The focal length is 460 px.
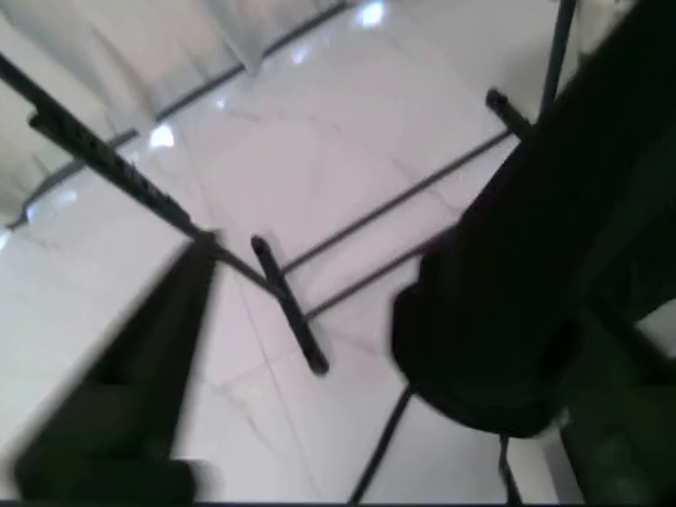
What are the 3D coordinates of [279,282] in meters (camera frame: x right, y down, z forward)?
(-0.143, 0.071, 1.123)

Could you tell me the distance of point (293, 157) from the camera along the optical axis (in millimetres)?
1292

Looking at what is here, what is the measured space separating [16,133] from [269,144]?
0.758 metres

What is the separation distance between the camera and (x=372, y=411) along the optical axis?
0.971 metres

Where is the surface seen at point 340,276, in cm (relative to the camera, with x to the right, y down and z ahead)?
(0.5, 5.6, 111.2)

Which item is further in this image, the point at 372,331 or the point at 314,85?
the point at 314,85

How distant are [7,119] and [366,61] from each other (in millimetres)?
1053

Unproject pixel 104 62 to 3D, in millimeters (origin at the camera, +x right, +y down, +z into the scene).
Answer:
(-659, -540, 1268)

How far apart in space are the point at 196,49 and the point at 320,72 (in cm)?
38.1

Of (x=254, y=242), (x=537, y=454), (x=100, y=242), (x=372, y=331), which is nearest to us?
(x=537, y=454)

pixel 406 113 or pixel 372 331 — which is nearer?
pixel 372 331

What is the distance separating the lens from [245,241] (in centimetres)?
122.4

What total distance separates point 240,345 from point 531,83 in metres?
0.992

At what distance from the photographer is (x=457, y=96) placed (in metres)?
1.225

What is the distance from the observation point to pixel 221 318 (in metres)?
1.149

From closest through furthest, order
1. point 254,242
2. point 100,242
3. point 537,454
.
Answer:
point 537,454 < point 254,242 < point 100,242

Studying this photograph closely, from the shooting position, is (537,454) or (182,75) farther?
(182,75)

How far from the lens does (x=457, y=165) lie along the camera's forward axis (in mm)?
1145

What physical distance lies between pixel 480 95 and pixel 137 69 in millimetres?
992

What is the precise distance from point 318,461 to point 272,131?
902mm

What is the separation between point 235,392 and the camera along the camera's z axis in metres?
1.064

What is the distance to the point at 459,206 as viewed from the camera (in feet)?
3.605

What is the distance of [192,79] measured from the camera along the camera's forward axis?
1428 millimetres
